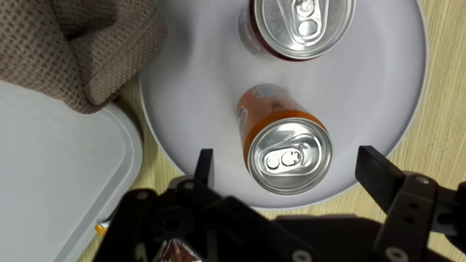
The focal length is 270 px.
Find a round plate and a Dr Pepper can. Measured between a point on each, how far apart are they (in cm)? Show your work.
Round plate: pixel (204, 132), depth ≈ 26.4 cm
Dr Pepper can: pixel (304, 29), depth ≈ 14.2 cm
Offset across the image ≈ 8.9 cm
Depth offset = 26.4 − 14.2 = 12.2 cm
Distance = √(offset across the image² + depth offset²) = √(8.9² + 12.2²) = 15.1 cm
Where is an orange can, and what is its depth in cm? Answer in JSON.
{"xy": [282, 139], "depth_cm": 16.3}
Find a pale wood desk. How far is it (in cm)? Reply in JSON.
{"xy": [446, 91], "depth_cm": 27.1}
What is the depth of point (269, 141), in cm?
16.3
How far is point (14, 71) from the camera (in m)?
0.169
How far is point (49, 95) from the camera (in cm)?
19.2
